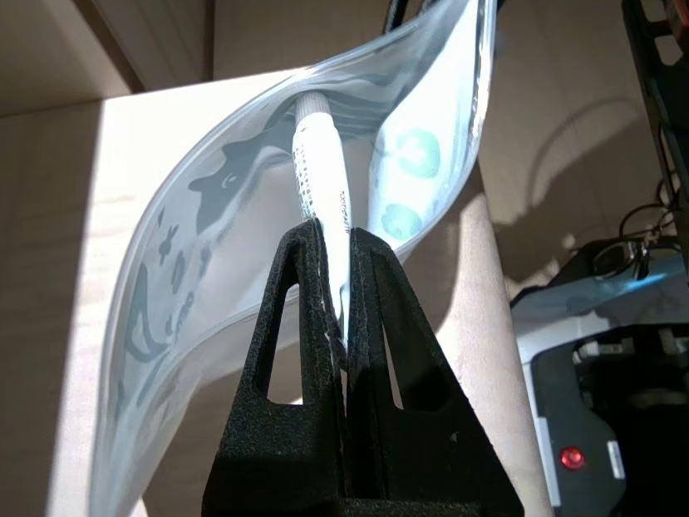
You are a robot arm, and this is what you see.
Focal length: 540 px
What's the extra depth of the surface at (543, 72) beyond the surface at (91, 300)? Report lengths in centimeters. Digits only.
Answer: 91.2
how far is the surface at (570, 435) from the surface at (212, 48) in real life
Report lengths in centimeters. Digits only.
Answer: 114.7
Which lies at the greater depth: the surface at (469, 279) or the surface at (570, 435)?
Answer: surface at (570, 435)
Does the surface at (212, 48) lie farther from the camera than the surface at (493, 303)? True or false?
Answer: True.
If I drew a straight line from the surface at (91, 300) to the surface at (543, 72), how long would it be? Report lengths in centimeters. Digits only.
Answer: 113.7
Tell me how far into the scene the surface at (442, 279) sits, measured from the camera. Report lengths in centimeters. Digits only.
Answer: 25.2
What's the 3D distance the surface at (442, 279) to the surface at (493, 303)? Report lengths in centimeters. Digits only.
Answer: 2.6
